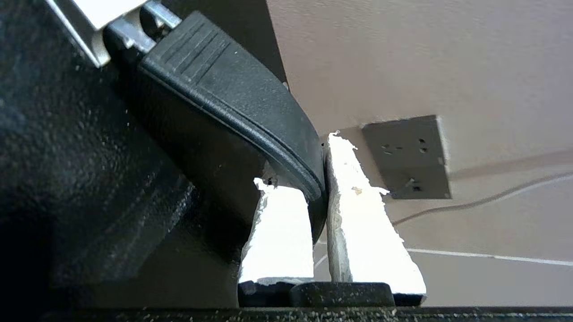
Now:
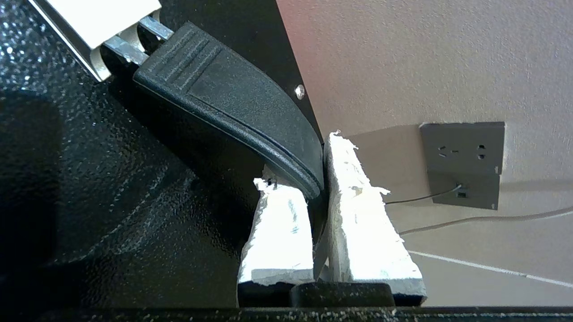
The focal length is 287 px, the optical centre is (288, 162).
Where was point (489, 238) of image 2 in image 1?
[452, 225]
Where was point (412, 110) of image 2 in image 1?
[350, 113]
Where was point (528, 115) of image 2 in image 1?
[455, 106]
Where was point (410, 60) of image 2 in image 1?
[336, 65]
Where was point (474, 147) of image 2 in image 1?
[415, 142]
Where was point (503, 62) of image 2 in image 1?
[420, 59]
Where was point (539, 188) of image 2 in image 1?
[483, 174]
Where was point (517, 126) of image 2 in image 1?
[448, 118]
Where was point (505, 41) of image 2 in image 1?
[416, 39]
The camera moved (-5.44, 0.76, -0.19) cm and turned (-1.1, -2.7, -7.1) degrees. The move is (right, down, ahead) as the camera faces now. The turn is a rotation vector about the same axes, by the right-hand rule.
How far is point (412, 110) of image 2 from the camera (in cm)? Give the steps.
Match in image 1: (350, 113)
Lens distortion: small
Without the rotation = (350, 113) rotated by (1.1, 2.7, 7.1) degrees = (371, 116)
Disparity in x = 371 - 412 = -41 px
Pixels from centre = 371 - 288 = 83 px
Depth = (focal length * move right - pixels from centre * move ahead) / disparity = (287 * (-5.44) - 83 * (-0.19)) / (-41) = (-1561.28 - (-15.77)) / (-41) = -1545.51 / (-41) = 37.7 cm
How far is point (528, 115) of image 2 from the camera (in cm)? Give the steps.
Match in image 1: (455, 106)
Lens distortion: small
Without the rotation = (455, 106) rotated by (1.1, 2.7, 7.1) degrees = (480, 121)
Disparity in x = 480 - 528 = -48 px
Pixels from centre = 480 - 288 = 192 px
Depth = (focal length * move right - pixels from centre * move ahead) / disparity = (287 * (-5.44) - 192 * (-0.19)) / (-48) = (-1561.28 - (-36.48)) / (-48) = -1524.8 / (-48) = 31.8 cm
